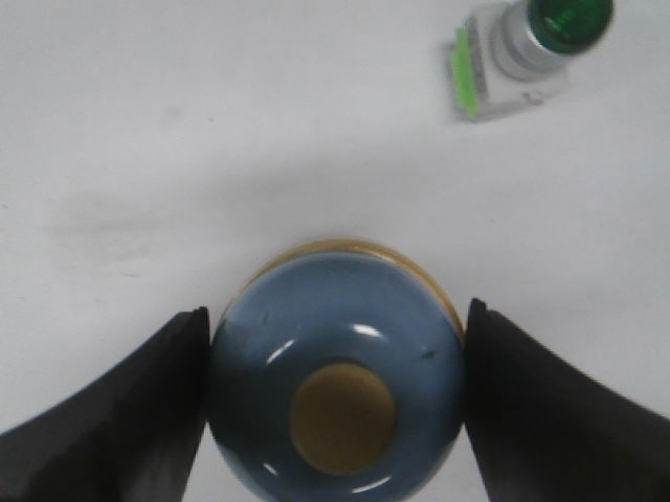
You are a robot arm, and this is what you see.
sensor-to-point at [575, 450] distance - 0.07 m
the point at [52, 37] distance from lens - 0.21 m
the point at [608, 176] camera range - 0.24 m
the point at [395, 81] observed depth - 0.23 m
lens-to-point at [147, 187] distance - 0.21 m
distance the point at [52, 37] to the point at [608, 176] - 0.25 m
